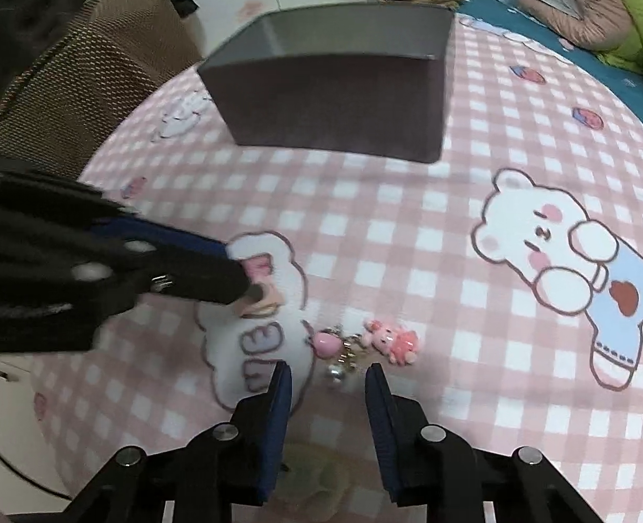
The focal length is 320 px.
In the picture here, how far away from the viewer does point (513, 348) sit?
0.380ft

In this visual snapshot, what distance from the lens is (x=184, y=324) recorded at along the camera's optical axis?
0.515 ft

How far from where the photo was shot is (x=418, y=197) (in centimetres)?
16.2

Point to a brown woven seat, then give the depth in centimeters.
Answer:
[84,80], 45.0 centimeters

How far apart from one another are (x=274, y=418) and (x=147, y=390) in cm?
10.1

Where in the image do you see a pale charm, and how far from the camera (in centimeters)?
[321, 481], 10.6 centimeters

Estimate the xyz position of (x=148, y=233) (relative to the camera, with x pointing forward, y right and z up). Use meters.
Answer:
(0.102, -0.060, 0.011)

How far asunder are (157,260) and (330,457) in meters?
0.097

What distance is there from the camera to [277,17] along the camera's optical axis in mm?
196

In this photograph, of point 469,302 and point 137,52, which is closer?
point 469,302

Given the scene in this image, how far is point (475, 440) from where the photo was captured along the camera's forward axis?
10.3 cm

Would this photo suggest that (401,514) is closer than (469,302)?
Yes

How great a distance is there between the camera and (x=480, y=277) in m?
0.135

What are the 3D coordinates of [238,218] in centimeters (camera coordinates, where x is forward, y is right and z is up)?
(18.2, -4.8, 2.5)

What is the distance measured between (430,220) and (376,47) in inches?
3.53

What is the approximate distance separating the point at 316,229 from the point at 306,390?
0.080 metres

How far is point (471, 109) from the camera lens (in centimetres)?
19.0

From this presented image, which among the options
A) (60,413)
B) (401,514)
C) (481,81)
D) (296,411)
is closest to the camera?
(401,514)

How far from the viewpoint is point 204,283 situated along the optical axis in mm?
104
